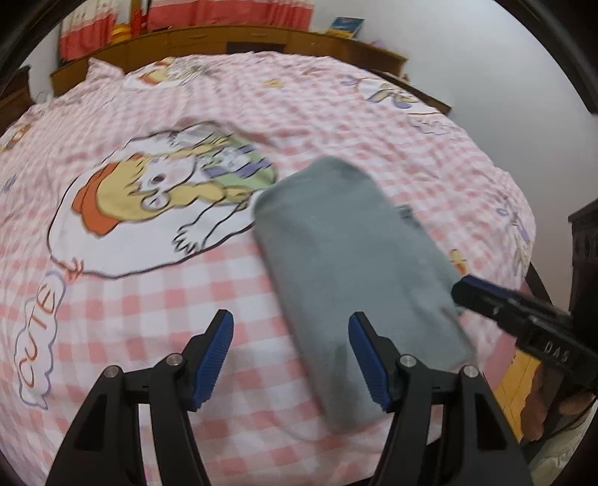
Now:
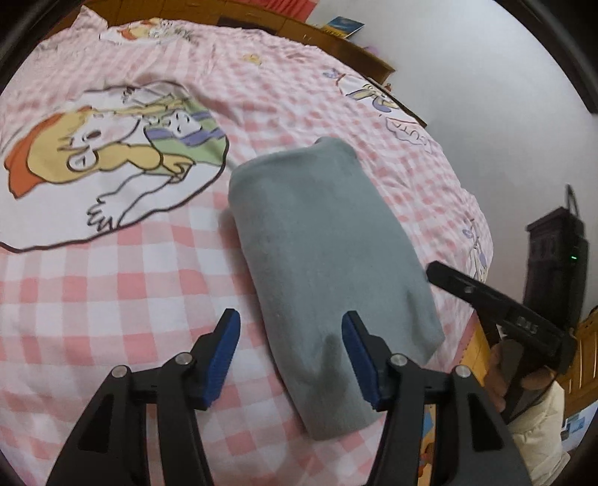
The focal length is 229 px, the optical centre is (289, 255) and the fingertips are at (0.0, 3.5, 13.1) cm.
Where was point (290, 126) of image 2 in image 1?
[324, 143]
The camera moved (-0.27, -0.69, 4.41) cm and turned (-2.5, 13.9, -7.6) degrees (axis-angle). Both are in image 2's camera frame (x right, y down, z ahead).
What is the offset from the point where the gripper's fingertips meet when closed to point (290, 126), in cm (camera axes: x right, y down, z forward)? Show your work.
Same point in image 1: (324, 143)
Lens distortion: too large to triangulate
Estimated depth: about 28.5 cm
Right of the camera: about 0.1 cm
Down from the camera: about -18.1 cm
Offset = (right, down, depth) - fingertips = (0.1, -18.1, 28.5) - (0.0, 3.5, 13.1) = (0.1, -21.6, 15.4) cm
Would closing now pinch that exact spot? no
